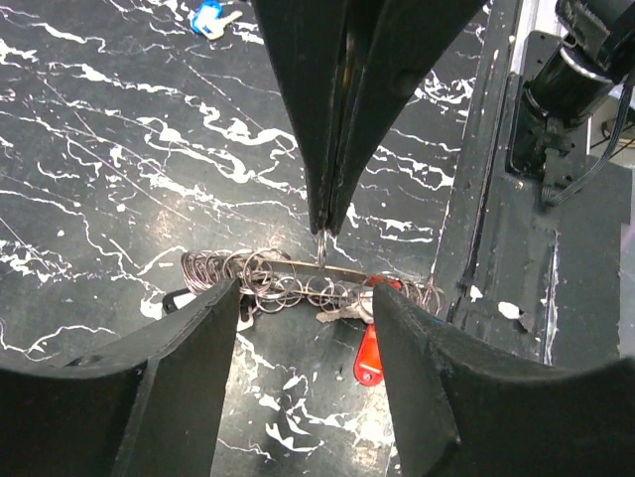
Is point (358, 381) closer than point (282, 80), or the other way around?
point (282, 80)

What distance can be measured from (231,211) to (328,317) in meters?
0.118

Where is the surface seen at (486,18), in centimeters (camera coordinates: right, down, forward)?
(20.4, -25.7, 44.3)

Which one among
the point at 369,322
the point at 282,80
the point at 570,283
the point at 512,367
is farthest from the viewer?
the point at 570,283

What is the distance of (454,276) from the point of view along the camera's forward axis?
31.7cm

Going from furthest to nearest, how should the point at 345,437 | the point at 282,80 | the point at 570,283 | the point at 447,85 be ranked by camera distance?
the point at 447,85, the point at 570,283, the point at 345,437, the point at 282,80

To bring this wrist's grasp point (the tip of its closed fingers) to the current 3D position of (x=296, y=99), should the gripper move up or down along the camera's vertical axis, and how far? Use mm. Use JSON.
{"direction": "up", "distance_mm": 57}

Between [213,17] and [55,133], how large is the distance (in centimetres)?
20.0

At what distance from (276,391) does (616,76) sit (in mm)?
366

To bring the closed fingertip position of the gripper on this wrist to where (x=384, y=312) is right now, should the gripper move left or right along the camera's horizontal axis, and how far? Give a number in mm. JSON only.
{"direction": "right", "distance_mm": 26}

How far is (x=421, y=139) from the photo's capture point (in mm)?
365

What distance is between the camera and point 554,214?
13.48 inches

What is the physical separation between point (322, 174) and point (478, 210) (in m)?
0.260

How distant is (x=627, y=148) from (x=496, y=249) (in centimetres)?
18.7

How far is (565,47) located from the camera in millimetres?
334

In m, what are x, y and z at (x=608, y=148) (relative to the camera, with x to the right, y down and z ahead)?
(0.265, -0.083, 0.341)

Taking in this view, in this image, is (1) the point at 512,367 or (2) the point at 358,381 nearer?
(1) the point at 512,367

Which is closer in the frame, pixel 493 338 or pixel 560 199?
pixel 493 338

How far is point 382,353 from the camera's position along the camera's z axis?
0.426 ft

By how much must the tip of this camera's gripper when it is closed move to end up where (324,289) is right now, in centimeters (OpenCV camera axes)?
(1.3, 1.7, 13.9)

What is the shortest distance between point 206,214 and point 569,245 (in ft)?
1.010

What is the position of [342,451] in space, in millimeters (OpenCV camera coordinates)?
(22, 139, 256)

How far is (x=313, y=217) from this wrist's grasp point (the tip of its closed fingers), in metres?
0.028

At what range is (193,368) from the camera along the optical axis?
0.091 m

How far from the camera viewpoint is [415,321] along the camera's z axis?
10.0cm

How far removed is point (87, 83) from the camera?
0.367 m

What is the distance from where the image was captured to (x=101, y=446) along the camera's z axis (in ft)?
0.186
